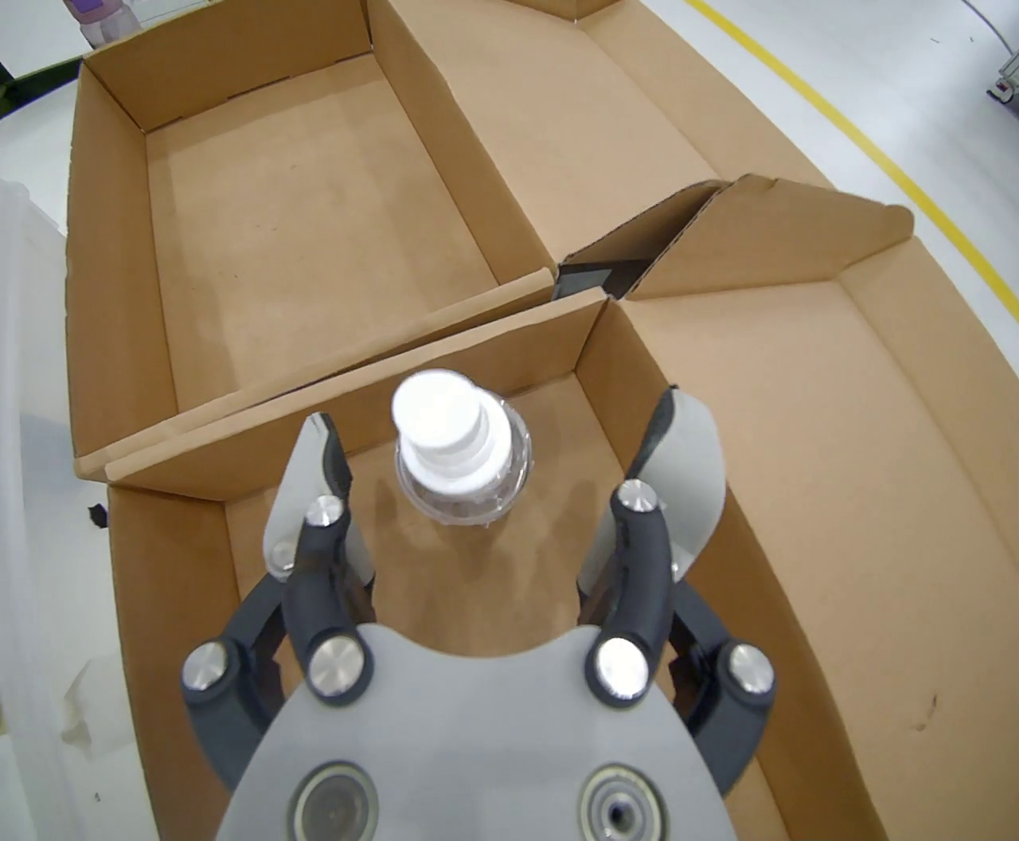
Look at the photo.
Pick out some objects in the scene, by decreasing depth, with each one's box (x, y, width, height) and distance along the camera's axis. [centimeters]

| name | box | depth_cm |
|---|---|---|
| open cardboard box | [67, 0, 759, 479] | 26.4 |
| open cardboard box | [107, 178, 912, 663] | 14.5 |

